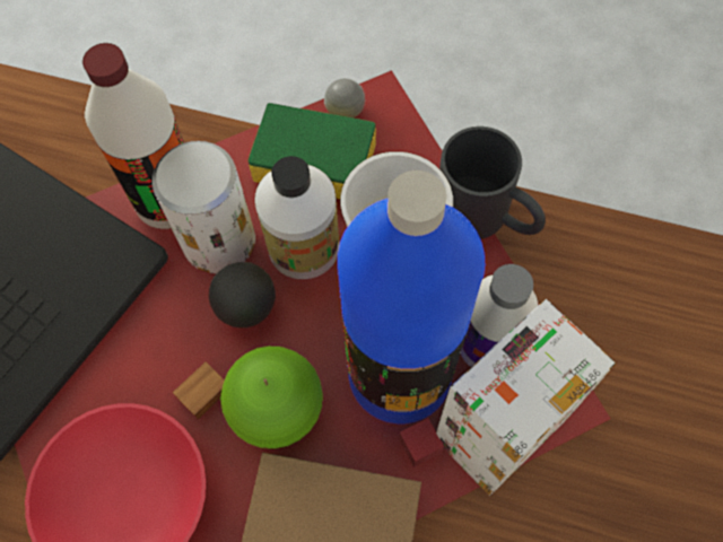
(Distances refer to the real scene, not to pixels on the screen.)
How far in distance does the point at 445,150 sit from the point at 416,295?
267 millimetres

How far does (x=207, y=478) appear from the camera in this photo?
2.215 feet

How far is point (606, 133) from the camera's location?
158.4 centimetres

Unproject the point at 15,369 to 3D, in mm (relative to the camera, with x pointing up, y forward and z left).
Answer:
(-84, 702, 293)

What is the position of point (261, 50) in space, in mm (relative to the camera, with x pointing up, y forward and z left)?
(446, 1676, 202)

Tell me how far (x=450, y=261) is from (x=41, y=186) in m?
0.47

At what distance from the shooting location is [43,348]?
71.0 centimetres

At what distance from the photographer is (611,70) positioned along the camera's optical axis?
5.391ft

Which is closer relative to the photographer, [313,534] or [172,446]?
[313,534]

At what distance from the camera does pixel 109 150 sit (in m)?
0.65

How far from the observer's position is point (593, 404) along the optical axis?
0.69m

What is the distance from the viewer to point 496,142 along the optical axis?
28.34 inches

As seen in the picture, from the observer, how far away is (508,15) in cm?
170.3

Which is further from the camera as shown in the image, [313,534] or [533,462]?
[533,462]

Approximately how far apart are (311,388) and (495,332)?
14.8 cm

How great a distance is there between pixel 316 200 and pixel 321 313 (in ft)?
0.39

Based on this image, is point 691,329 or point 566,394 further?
point 691,329
